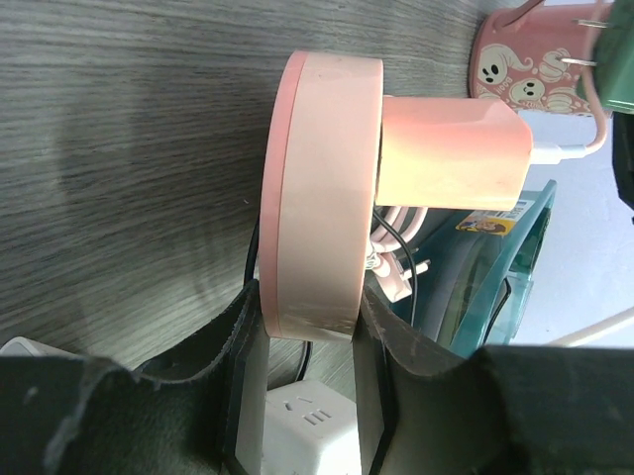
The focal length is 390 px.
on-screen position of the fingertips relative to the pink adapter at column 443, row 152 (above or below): below
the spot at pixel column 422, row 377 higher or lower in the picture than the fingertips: lower
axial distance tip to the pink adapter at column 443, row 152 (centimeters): 0.5
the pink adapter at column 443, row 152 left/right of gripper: right
